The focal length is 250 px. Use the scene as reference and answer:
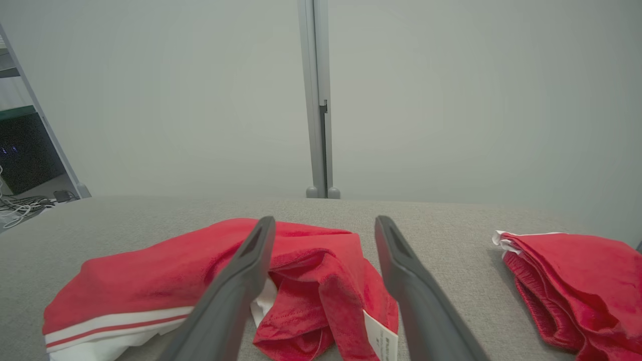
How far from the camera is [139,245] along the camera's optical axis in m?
0.351

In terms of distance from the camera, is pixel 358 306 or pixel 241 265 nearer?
pixel 241 265

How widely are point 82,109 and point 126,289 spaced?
971mm

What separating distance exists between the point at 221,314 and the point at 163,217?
440 mm

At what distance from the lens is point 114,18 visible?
65.8cm

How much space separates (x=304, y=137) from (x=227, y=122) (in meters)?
0.243

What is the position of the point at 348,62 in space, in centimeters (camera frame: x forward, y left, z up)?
(61.6, -7.2, 34.7)

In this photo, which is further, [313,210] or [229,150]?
[229,150]

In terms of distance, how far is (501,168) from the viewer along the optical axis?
669 millimetres

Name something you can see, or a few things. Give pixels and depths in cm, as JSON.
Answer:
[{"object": "white tag", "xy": [383, 341], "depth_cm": 14.2}]

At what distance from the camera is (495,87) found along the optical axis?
581mm

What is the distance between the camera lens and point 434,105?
2.055 feet

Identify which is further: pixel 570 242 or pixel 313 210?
pixel 313 210

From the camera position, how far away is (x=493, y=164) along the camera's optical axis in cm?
66.9

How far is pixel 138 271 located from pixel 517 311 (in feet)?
1.171

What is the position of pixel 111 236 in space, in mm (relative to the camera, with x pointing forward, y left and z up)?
(379, 325, -56)

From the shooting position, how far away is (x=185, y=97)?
2.418 feet

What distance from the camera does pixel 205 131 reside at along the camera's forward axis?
2.566 ft
